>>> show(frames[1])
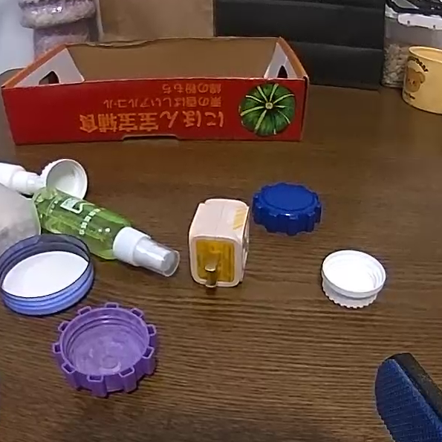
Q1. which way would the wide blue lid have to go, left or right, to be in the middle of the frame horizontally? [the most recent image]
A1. right

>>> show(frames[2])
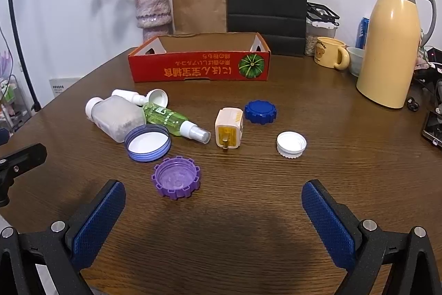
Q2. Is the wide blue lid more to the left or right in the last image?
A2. left

